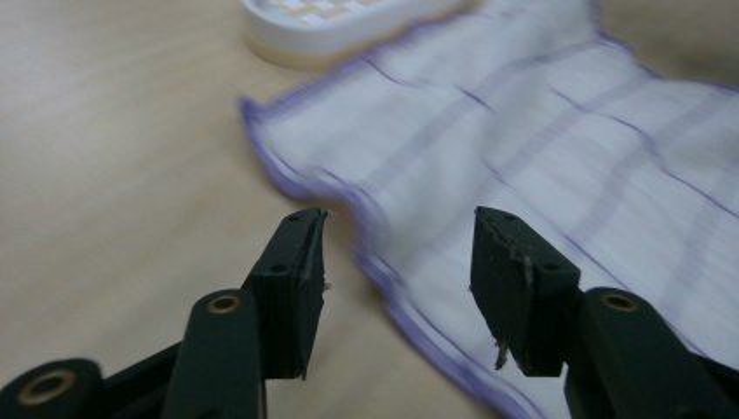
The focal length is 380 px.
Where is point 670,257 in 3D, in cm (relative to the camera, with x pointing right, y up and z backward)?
(14.2, -2.3, -17.5)

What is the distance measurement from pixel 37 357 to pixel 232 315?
95 mm

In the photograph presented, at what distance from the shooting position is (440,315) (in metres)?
0.142

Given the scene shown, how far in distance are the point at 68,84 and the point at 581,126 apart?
268 millimetres

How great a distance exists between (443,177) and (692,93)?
214 mm

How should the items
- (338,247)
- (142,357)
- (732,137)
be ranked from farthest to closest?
(732,137) > (338,247) > (142,357)

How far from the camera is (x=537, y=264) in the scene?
7.4 centimetres

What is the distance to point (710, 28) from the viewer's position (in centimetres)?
31.5

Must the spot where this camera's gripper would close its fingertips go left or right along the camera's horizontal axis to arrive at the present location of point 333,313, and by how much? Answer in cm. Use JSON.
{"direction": "left", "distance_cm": 2.3}

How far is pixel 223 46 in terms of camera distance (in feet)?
0.685

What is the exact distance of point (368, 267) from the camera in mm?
149

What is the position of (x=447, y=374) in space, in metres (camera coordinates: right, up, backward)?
(0.028, -0.058, -0.131)

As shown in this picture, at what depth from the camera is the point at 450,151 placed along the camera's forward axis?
0.627 ft

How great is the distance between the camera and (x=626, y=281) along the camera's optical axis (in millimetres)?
164

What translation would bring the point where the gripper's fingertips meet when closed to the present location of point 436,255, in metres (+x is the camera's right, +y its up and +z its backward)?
(0.018, -0.013, -0.044)

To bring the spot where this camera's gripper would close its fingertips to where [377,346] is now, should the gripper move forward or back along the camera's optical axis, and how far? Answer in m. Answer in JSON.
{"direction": "forward", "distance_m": 0.020}

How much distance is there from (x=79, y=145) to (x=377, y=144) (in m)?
0.130

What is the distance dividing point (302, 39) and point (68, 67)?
0.373 ft

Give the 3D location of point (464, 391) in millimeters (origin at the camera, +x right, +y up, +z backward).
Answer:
(33, -63, -129)

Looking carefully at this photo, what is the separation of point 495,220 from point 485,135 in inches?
4.61

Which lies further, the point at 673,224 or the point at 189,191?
the point at 673,224

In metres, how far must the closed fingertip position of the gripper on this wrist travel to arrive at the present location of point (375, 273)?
0.041

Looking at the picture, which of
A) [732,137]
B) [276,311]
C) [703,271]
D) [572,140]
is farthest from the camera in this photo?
[732,137]

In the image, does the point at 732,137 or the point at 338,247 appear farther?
the point at 732,137

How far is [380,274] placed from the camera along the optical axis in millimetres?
148

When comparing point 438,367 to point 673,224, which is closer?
point 438,367

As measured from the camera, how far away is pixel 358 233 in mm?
157
